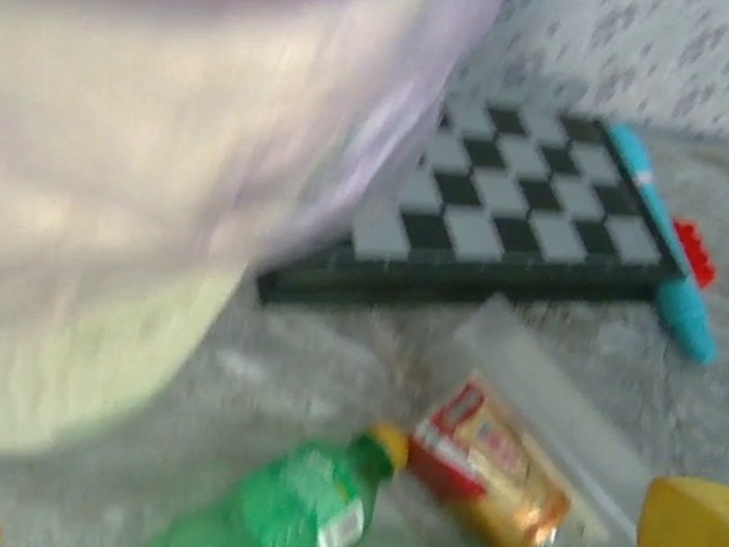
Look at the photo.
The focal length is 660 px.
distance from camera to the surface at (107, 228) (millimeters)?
138mm.
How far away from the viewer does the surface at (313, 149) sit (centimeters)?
15.7cm.
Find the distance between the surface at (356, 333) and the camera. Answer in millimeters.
456mm.
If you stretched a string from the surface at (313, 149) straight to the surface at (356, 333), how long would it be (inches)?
12.1in.
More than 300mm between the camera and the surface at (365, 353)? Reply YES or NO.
YES.
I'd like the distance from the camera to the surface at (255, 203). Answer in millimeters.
166mm.
